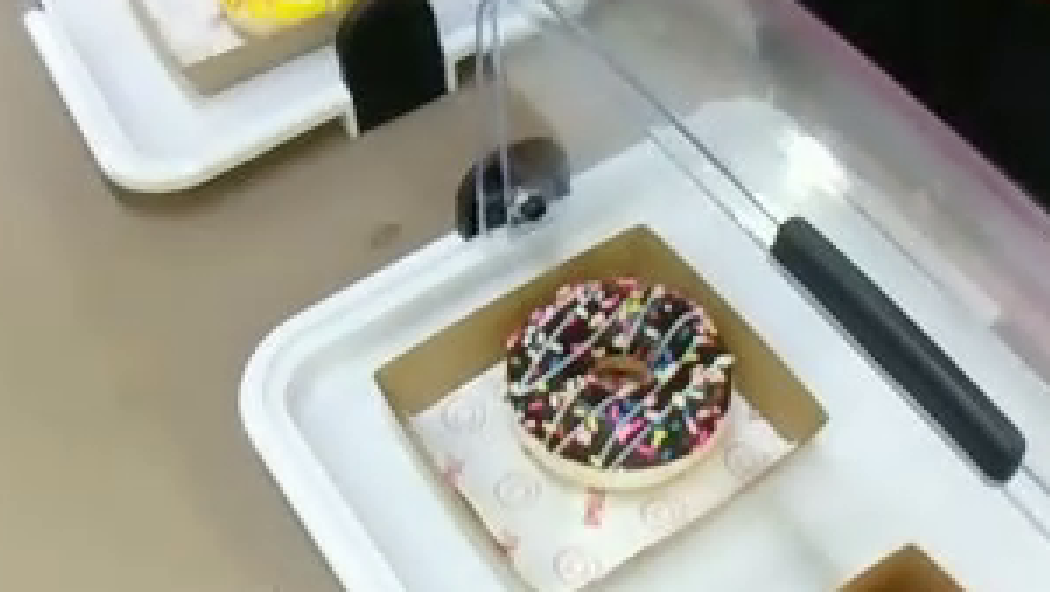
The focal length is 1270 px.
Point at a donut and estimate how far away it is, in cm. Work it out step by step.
Pixel: (614, 373)
Opposite edges: (509, 383), (729, 383)
Size in the image = 729 - 509 = 220 px
Real size ≈ 8.8 cm
Distance from the camera = focal length * real size / size in the image = 1270 * 8.8 / 220 = 50.8 cm
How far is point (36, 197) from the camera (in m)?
0.61
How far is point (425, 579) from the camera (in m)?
0.49
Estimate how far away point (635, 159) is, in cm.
59.5
